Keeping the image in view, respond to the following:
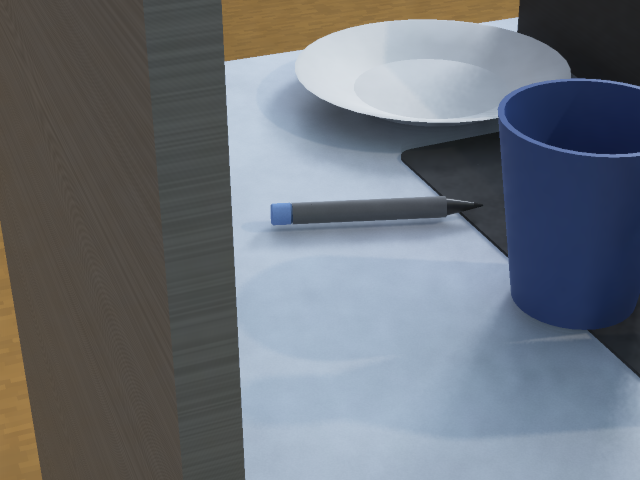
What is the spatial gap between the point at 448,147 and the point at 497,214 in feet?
0.292

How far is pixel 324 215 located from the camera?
2.116 feet

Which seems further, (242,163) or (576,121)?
(242,163)

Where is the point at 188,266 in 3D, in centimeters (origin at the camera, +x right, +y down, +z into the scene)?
(-3.7, 0.7, 32.8)

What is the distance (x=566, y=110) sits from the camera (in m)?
0.579

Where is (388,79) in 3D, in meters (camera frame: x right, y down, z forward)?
(0.048, -0.112, 0.821)

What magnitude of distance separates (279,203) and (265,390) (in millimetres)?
151

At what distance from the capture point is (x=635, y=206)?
0.519 metres

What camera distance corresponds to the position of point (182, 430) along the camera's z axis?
35.5cm

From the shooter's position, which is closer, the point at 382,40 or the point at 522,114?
the point at 522,114

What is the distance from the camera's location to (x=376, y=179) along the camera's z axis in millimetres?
702

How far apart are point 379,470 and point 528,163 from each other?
151mm

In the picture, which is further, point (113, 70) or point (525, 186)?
point (525, 186)

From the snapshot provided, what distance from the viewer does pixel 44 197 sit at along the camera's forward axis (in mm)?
570

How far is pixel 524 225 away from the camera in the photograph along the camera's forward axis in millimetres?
543

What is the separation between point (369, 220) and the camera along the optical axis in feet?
2.134

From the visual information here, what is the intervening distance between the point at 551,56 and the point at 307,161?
20.9 cm

